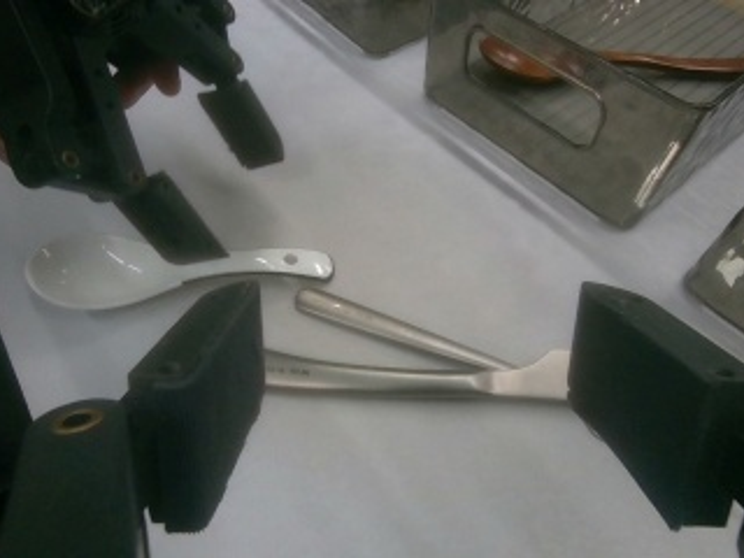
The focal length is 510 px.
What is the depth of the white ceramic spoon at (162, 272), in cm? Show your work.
Real size: about 13.3 cm
Edges: (26, 272), (331, 272)
Size in the image = 331 - 26 = 305 px
Depth = focal length * real size / size in the image = 510 * 13.3 / 305 = 22.2 cm
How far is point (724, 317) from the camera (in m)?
0.22
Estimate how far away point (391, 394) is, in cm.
20.7
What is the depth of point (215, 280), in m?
0.24
